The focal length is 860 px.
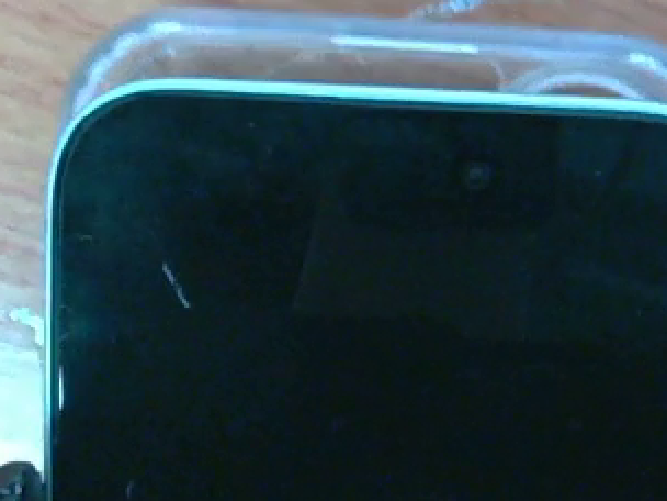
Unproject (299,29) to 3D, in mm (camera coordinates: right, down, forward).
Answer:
(-4, -27, 103)

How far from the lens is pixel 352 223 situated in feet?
0.297

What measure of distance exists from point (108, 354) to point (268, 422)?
1.9 cm

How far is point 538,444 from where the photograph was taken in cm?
9.2

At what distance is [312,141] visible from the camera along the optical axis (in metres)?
0.090

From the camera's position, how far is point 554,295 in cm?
9.0

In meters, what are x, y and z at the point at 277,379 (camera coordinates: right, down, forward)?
(-0.006, 0.014, 0.093)

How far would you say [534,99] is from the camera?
0.087 metres

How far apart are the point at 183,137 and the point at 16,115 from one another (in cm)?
2.8

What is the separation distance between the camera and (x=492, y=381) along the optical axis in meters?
0.091

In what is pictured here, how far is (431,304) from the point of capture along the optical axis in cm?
9.1

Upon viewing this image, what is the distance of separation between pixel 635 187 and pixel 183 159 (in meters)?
0.047

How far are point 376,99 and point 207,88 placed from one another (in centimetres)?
1.8

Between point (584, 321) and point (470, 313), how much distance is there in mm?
12

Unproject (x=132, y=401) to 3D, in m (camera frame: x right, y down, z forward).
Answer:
(-0.022, 0.016, 0.095)

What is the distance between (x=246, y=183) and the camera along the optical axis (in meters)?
0.091

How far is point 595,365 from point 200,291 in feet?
0.140

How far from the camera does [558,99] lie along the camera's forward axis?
0.284 ft
